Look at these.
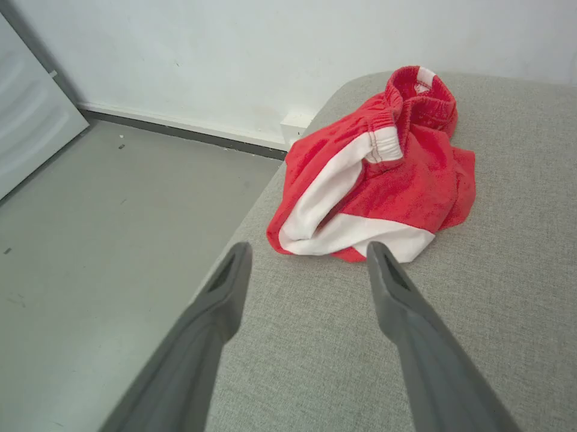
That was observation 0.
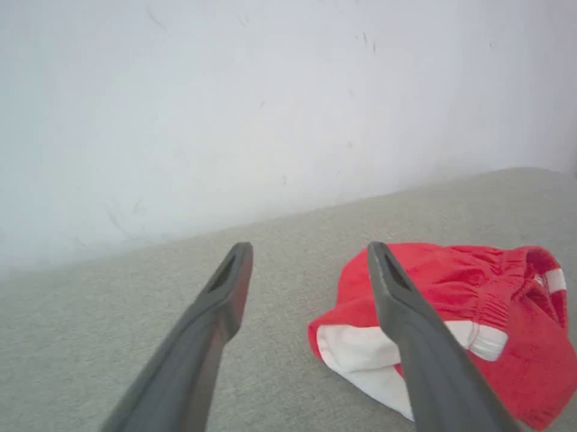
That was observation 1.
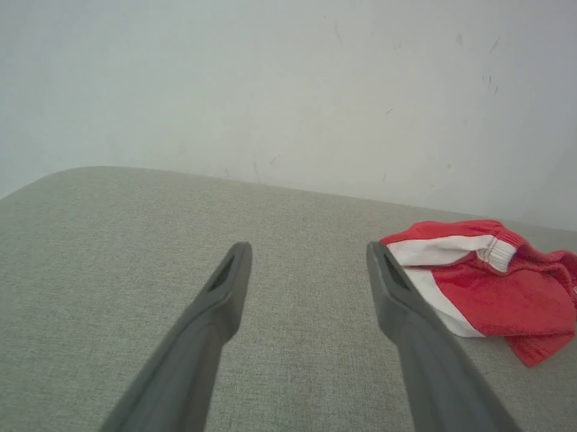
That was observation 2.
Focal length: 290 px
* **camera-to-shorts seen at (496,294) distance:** 22.3 centimetres
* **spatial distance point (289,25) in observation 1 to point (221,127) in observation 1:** 16.7 centimetres
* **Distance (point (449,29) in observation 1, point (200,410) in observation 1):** 61.0 centimetres
